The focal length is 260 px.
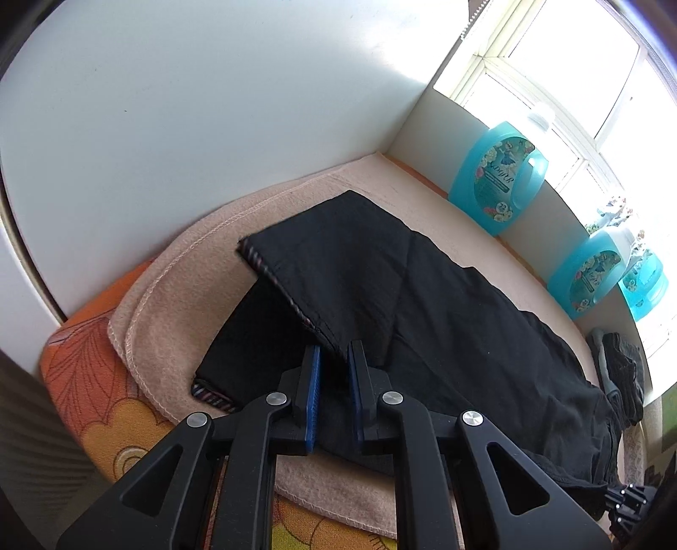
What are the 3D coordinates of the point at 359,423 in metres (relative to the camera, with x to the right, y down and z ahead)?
(0.007, 0.041, 0.068)

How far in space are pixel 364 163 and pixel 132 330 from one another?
1.202ft

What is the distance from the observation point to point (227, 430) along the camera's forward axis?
0.062m

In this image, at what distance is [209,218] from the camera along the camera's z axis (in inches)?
6.12

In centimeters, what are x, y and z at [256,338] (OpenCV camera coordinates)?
(-3.8, 2.8, 12.0)

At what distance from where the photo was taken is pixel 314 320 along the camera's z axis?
0.126 metres

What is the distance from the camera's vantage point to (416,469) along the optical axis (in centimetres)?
4.5

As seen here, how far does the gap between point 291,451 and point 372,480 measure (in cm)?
6.2

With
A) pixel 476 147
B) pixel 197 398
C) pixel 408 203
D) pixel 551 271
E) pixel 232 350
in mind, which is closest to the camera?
pixel 197 398

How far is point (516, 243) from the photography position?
1.614 feet

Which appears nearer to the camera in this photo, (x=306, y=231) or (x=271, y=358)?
(x=271, y=358)

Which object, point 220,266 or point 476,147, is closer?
point 220,266

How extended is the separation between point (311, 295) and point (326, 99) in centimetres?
17.2

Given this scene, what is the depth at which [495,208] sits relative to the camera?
1.368 feet

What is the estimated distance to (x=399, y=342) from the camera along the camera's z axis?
0.476ft

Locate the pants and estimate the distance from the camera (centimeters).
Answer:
(423, 304), 17.0 centimeters

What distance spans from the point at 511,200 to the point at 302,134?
1.369 feet

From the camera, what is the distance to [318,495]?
0.269 feet
